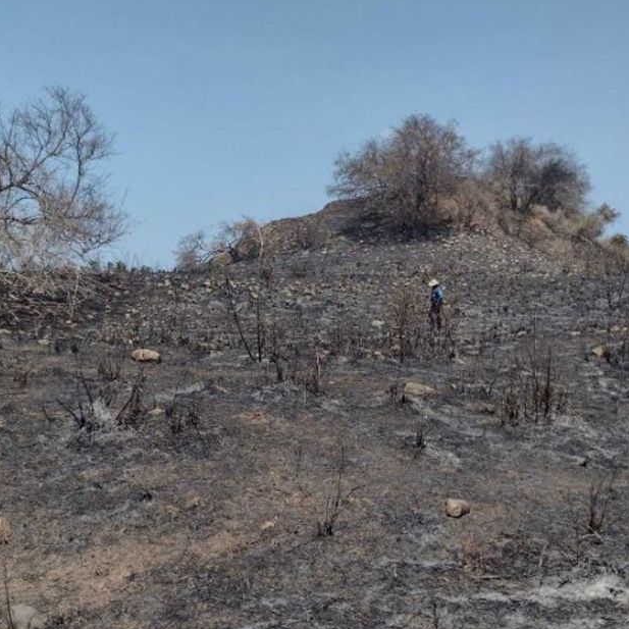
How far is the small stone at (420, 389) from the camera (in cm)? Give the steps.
Endpoints: (403, 389), (436, 393)
Real size ≈ 26.7 cm
Apparent size = √((436 − 403)² + (393 − 389)²) = 33 px
Focal length ≈ 830 px
Distance = focal length × real size / apparent size = 830 × 26.7 / 33 = 671.5 cm
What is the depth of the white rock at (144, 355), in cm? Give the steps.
Endpoints: (130, 355), (161, 355)
Real size ≈ 28.4 cm
Apparent size = 161 − 130 = 31 px
Distance = focal length × real size / apparent size = 830 × 28.4 / 31 = 760.4 cm
